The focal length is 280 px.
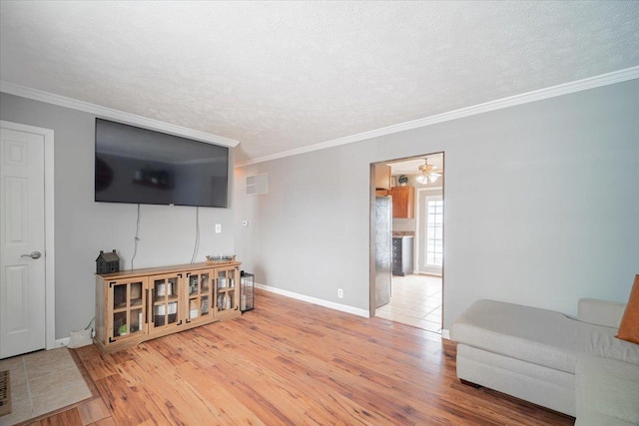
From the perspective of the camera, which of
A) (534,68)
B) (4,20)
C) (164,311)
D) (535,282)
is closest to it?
(4,20)

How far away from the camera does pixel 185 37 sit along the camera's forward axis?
6.06ft

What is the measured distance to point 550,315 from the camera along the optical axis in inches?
93.2

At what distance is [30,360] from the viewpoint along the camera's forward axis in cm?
257

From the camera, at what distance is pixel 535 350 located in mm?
1896

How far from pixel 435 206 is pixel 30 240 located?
24.0 ft

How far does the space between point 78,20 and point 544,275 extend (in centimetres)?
411

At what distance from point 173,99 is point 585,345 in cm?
396

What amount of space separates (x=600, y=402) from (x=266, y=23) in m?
2.73

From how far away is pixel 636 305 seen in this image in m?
1.89

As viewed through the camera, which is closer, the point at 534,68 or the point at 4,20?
the point at 4,20

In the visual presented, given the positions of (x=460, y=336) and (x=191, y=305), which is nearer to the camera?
(x=460, y=336)

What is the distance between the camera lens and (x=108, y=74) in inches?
92.4

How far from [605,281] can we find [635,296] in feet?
1.53

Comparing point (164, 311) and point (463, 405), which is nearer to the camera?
point (463, 405)

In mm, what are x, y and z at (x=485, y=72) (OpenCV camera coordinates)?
(1359, -1151, 2268)

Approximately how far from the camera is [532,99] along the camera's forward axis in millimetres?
2662

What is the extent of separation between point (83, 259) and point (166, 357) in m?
1.40

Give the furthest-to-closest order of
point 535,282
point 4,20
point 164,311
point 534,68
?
point 164,311 → point 535,282 → point 534,68 → point 4,20

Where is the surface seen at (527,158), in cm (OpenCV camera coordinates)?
(204, -54, 272)

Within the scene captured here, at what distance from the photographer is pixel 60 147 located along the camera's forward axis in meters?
2.86

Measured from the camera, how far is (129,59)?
6.93 feet

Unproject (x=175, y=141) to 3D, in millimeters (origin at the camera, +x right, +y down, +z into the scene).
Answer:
(-1897, -945, 3646)
